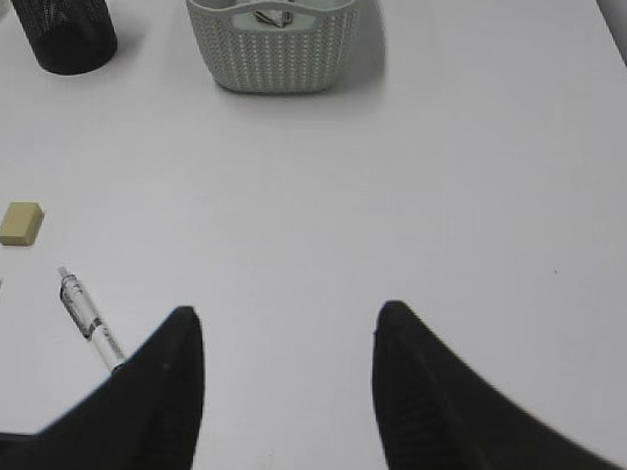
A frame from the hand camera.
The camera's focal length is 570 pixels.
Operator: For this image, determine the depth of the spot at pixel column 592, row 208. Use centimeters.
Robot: roughly 43.9 cm
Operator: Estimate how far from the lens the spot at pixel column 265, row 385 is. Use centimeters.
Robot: roughly 35.2 cm
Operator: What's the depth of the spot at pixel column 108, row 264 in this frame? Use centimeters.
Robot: roughly 40.4 cm
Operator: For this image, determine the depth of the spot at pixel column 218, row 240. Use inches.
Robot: roughly 16.5 in
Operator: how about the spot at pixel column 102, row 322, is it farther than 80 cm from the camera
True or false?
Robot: false
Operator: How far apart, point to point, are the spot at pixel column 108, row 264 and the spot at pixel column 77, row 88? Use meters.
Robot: roughly 0.205 m
